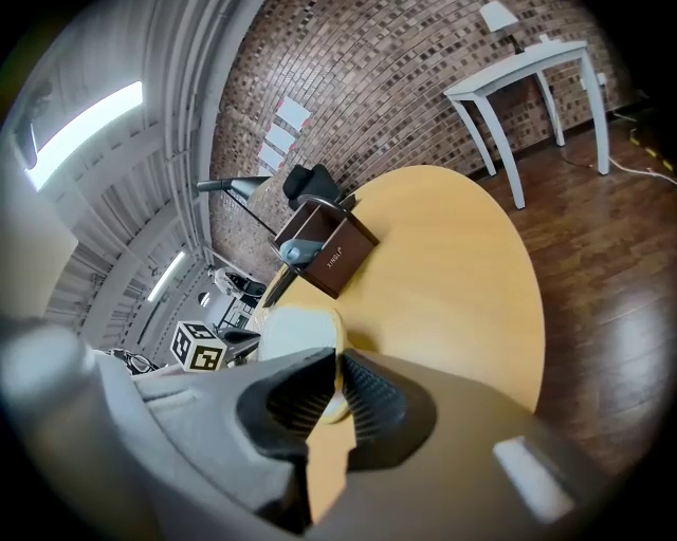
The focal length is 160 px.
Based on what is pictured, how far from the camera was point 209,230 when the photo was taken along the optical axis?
124.08 inches

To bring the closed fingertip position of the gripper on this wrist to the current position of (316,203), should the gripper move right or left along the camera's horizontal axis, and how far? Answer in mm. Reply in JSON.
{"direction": "left", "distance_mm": 28}

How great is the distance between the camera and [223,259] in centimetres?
392.0

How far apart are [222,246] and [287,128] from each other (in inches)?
140.45

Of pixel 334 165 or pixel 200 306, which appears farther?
pixel 200 306

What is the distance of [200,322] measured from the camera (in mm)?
255

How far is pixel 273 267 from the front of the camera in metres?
3.572

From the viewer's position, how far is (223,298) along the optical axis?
161.51 inches

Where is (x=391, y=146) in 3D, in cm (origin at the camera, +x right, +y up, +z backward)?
(43.6, 103.7, -111.3)

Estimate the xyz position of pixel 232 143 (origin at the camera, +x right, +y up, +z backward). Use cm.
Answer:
(-127.9, 150.4, -138.5)

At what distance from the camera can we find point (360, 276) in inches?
8.06

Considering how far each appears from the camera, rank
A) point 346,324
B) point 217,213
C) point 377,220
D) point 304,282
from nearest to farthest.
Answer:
1. point 346,324
2. point 377,220
3. point 304,282
4. point 217,213

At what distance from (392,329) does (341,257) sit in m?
0.112

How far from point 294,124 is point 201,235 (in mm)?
3976

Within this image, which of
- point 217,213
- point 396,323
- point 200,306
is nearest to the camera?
point 396,323

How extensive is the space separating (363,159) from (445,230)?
4.934 ft

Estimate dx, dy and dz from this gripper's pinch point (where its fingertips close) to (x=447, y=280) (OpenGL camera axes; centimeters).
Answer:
(8.8, 4.5, 0.0)

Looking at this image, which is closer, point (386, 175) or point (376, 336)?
point (376, 336)

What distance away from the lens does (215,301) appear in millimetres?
4013

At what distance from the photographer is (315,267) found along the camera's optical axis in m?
0.196

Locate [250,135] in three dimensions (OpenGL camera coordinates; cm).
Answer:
(-97.1, 145.1, -129.1)

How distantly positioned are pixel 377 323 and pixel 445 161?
5.143 ft

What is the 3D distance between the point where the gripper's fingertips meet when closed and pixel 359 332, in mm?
50

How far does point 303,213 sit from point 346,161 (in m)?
1.432

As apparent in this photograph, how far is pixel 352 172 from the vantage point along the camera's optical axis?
1419 millimetres

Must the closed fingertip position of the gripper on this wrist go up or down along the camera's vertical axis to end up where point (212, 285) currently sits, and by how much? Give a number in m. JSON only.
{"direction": "down", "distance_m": 0.439}

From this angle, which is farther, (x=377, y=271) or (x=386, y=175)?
(x=386, y=175)
